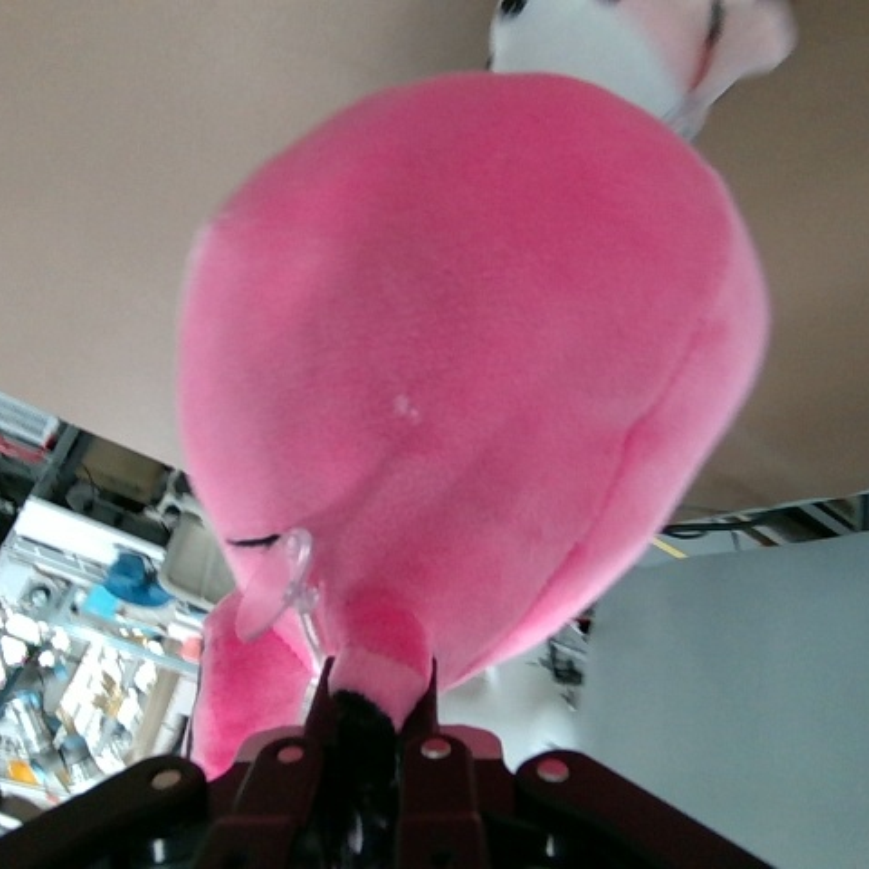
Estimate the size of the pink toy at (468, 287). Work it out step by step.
Real size ≈ 13.6 cm
Endpoints: (458, 74), (488, 665)
Apparent size = √((488 − 458)² + (665 − 74)²) = 592 px
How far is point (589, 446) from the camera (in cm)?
15.0
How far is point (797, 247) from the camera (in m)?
0.54
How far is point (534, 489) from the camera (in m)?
0.15
